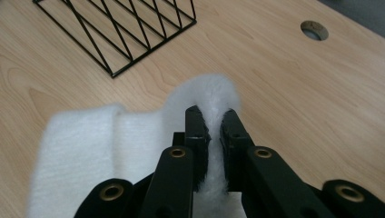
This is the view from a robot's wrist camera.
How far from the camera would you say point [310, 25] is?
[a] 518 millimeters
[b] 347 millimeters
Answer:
[b]
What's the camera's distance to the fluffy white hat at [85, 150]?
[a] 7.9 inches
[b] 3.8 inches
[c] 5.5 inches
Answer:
[a]
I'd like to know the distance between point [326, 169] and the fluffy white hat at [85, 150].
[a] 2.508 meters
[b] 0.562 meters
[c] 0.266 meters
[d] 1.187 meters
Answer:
[c]
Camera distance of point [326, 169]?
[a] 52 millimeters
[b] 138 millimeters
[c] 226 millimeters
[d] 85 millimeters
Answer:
[c]
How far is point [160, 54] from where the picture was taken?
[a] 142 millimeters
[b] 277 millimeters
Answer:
[b]
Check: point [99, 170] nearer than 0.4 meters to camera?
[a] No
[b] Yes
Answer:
[b]
